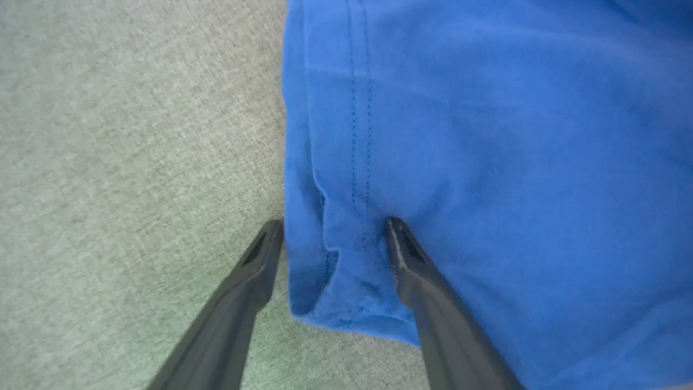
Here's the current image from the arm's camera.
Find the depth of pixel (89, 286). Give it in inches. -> Approximately 3.4 inches.
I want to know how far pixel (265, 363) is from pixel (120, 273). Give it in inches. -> Approximately 2.3 inches.
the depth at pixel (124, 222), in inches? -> Approximately 3.5 inches.
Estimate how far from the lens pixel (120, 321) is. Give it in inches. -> Approximately 3.4 inches.
